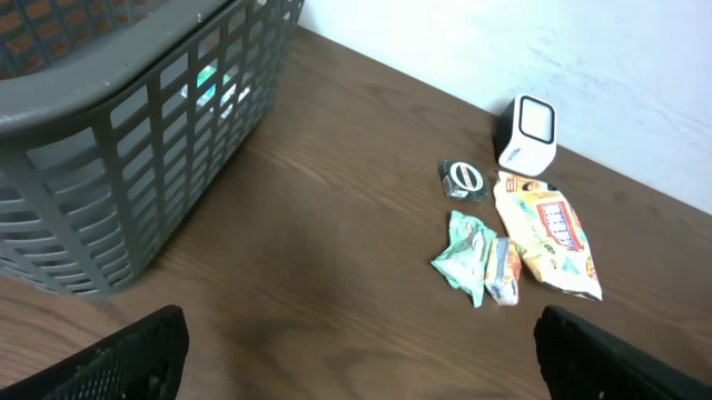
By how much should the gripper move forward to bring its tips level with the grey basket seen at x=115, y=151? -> 9.6 cm
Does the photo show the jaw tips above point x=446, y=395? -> yes
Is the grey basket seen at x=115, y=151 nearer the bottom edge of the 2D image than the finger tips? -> no
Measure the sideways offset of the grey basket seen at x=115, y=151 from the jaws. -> left 11.8 cm
